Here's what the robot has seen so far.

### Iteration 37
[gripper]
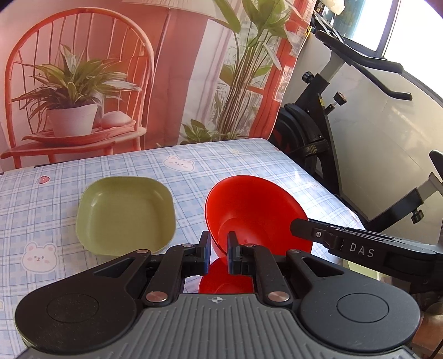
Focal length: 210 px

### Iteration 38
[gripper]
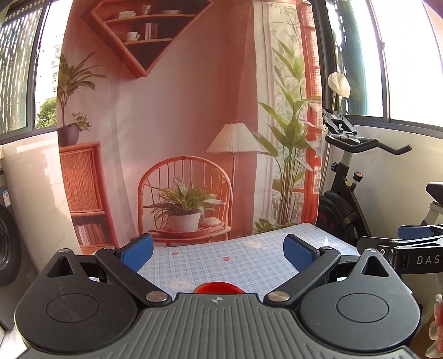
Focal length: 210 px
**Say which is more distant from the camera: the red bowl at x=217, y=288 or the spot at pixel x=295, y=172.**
The spot at pixel x=295, y=172

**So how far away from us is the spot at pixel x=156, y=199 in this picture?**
Approx. 0.804 m

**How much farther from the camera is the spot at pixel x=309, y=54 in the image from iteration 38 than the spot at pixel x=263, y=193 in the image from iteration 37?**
0.575 m

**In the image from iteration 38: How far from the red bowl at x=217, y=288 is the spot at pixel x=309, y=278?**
Approx. 0.428 m

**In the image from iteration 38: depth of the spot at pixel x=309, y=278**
Approx. 0.070 m

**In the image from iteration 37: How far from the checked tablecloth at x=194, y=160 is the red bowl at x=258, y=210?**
Approx. 0.257 m

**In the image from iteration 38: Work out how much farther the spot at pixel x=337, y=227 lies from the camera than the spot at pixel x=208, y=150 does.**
Approx. 0.164 m

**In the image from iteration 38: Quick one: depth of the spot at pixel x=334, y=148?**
Approx. 1.291 m

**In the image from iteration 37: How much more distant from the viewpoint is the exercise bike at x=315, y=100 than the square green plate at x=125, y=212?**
Approx. 0.413 m

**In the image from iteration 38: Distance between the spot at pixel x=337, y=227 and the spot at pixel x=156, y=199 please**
Approx. 0.913 m

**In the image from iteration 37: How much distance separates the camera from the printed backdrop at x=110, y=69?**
Approx. 0.377 m

